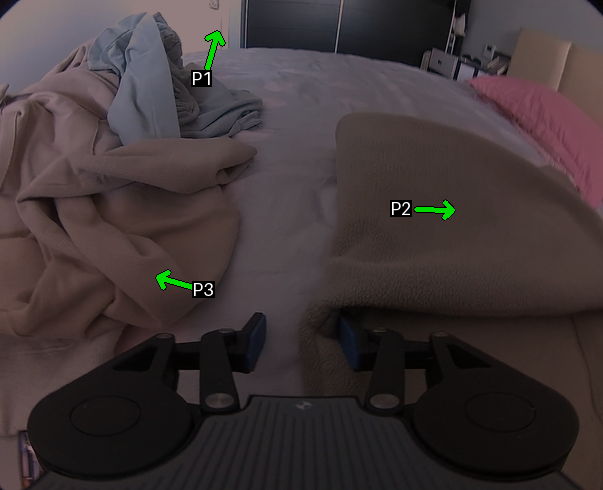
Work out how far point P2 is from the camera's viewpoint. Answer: 18 cm.
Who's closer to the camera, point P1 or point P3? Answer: Point P3.
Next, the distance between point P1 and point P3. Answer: 236 cm.
